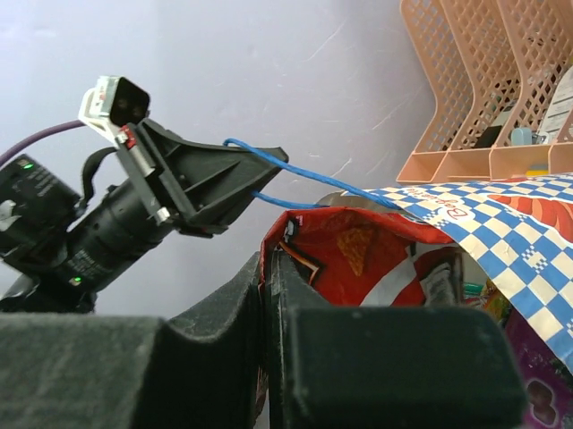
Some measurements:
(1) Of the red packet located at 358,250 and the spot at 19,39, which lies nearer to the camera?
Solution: The red packet located at 358,250.
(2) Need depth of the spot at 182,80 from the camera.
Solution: About 58.0 centimetres.
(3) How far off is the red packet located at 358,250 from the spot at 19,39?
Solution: About 59.7 centimetres.
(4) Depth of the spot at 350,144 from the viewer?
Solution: About 70.2 centimetres.
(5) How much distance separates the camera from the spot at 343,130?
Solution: About 68.9 centimetres.
